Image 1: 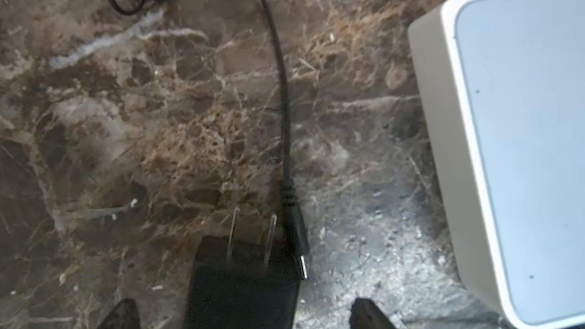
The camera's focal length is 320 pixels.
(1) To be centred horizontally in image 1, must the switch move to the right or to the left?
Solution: left
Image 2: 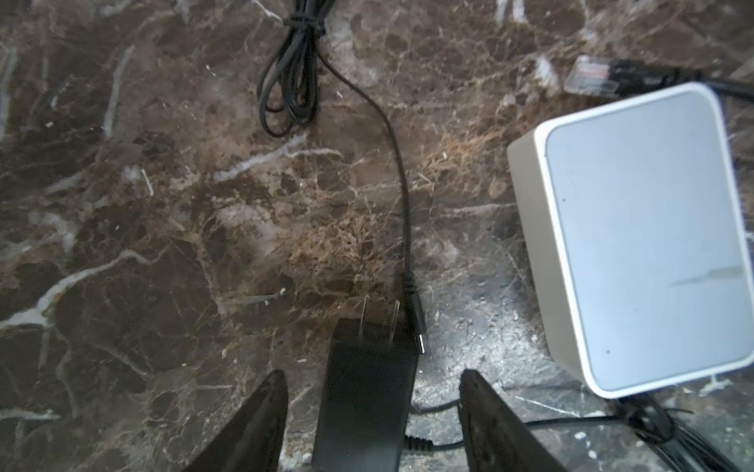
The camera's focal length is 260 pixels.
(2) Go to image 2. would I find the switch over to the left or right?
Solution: right
